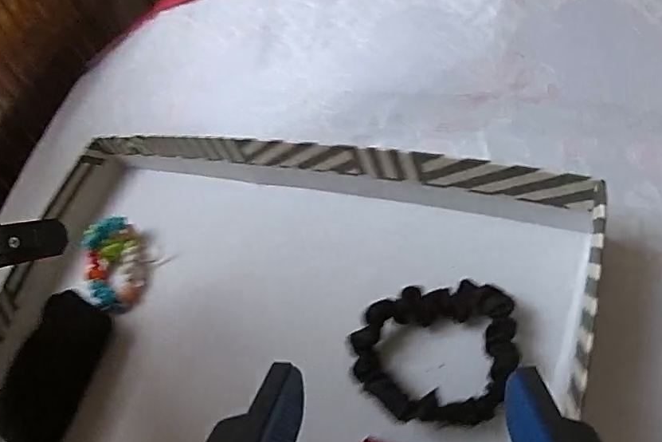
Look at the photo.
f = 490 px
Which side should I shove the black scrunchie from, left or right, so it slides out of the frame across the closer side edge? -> Left
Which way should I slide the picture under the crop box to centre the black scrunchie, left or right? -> Left
